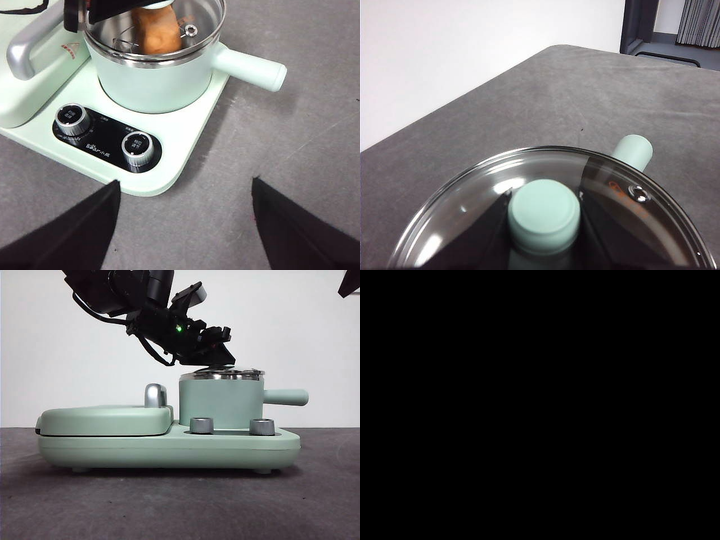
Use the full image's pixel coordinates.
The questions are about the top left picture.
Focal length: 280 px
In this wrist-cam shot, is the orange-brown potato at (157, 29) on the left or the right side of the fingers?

left

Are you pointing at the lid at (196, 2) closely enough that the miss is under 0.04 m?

No.

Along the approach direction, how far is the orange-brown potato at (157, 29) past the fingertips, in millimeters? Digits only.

219

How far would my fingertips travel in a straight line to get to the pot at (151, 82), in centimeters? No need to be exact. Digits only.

19

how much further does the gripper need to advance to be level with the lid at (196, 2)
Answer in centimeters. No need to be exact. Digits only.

26

